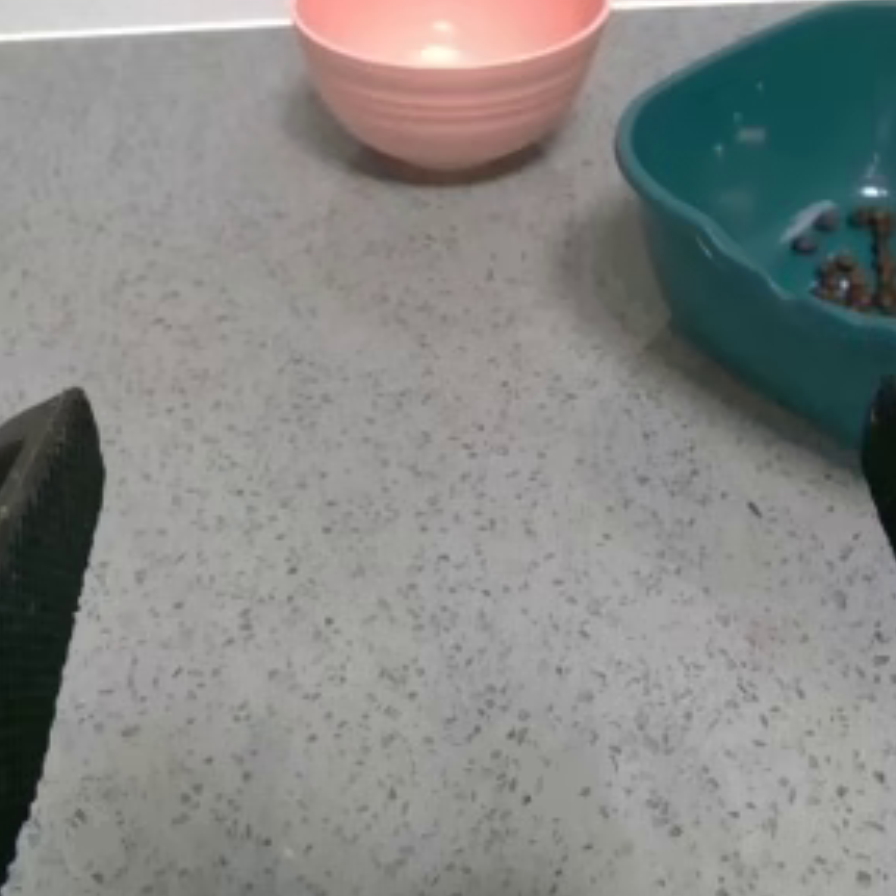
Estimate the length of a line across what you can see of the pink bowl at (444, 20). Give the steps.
True size ≈ 12.2 cm
Edge pixels: (307, 53), (591, 53)
Apparent size = 591 - 307 = 284 px
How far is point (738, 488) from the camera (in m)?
0.35
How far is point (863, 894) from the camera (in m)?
0.25
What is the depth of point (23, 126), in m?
0.54
